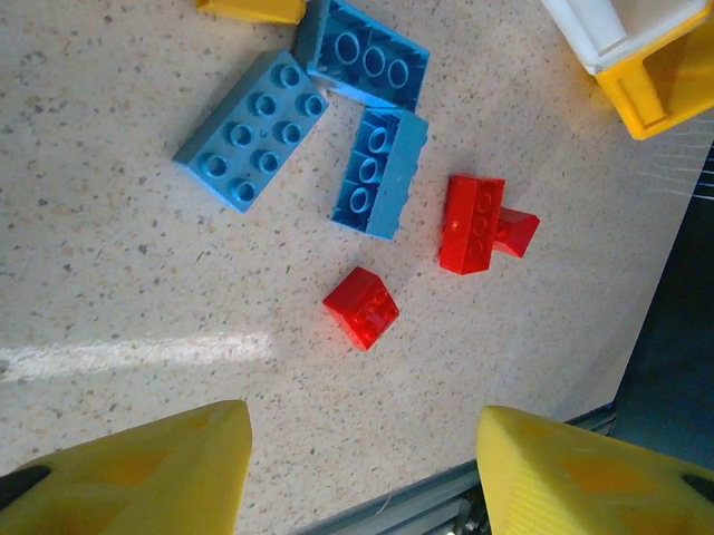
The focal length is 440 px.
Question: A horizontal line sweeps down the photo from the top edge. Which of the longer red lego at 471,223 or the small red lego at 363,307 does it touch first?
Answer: the longer red lego

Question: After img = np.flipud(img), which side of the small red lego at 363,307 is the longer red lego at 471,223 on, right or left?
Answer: right

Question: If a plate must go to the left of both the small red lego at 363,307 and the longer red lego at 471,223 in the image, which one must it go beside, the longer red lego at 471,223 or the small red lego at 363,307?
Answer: the small red lego

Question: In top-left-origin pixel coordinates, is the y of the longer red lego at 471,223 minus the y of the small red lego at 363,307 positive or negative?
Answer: negative

